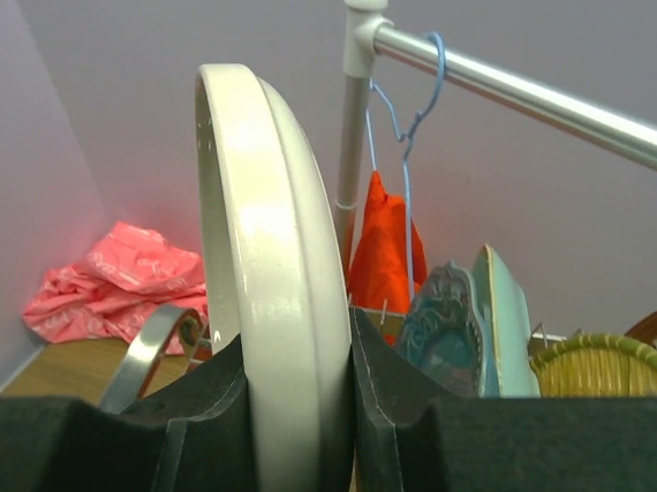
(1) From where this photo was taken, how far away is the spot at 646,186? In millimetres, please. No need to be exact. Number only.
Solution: 508
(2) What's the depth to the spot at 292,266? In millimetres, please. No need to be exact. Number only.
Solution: 93
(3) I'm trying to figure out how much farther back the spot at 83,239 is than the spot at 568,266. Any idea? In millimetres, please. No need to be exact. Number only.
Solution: 249
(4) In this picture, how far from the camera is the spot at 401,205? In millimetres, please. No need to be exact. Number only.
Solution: 508
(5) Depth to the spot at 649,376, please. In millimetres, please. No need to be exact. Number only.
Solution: 229
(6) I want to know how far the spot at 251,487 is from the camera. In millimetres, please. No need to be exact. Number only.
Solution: 92
